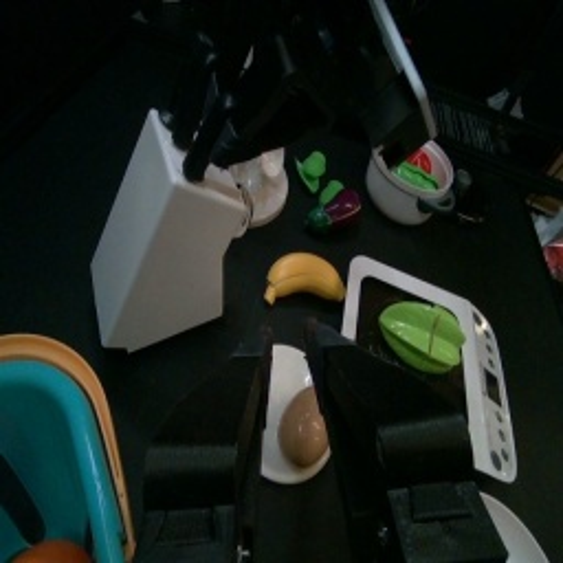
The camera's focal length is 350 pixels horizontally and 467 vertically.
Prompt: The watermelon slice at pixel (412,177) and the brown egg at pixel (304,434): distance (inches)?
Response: I'd say 11.6 in.

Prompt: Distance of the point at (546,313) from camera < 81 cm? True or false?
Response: True.

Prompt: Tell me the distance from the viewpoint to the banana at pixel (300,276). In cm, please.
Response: It's 36.7 cm away.

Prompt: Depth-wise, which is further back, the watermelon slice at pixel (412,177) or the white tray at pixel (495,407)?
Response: Farther: the watermelon slice

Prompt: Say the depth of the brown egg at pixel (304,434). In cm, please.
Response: Close to 26.8 cm.

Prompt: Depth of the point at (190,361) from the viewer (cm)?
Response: Close to 32.0 cm.

